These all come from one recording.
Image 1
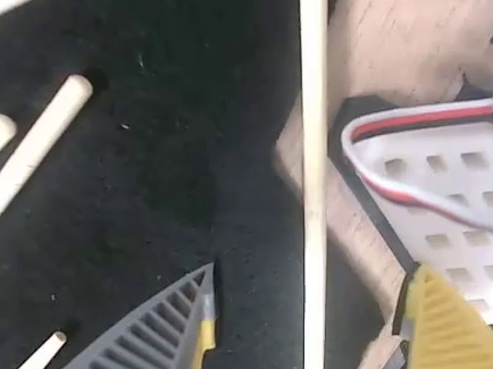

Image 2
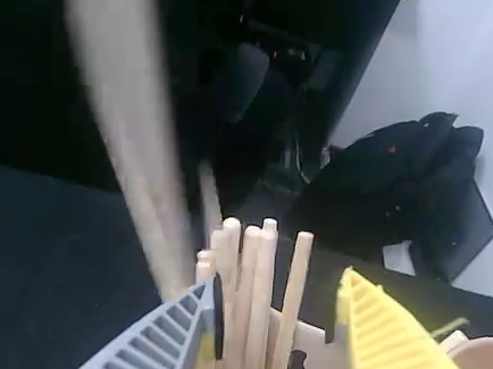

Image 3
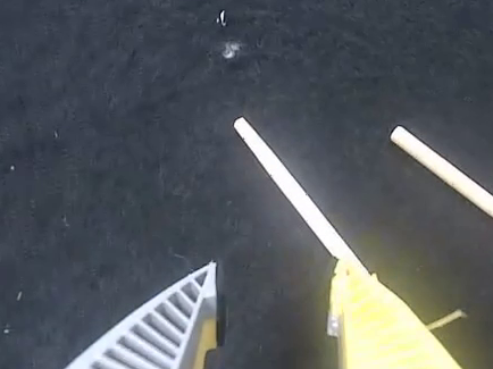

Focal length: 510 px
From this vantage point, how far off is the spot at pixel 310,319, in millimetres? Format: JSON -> {"value_mm": 182}
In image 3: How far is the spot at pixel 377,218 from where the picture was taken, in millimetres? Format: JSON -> {"value_mm": 202}
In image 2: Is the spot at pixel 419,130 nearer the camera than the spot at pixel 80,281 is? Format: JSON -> {"value": false}
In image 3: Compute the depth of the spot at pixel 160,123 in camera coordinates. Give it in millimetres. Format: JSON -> {"value_mm": 231}
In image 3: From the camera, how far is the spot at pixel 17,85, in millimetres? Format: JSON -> {"value_mm": 244}
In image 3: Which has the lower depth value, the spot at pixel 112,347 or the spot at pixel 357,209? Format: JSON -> {"value": "spot at pixel 112,347"}
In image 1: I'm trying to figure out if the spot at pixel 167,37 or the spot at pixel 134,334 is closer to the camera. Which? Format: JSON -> {"value": "spot at pixel 134,334"}
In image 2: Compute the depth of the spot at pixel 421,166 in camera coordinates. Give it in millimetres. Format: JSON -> {"value_mm": 1132}
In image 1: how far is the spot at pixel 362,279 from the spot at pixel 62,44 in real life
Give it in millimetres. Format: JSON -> {"value_mm": 106}
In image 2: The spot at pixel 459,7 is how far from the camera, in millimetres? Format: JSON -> {"value_mm": 1136}
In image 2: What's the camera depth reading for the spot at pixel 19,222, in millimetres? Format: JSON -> {"value_mm": 477}
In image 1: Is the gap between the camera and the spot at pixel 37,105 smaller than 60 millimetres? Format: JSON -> {"value": false}
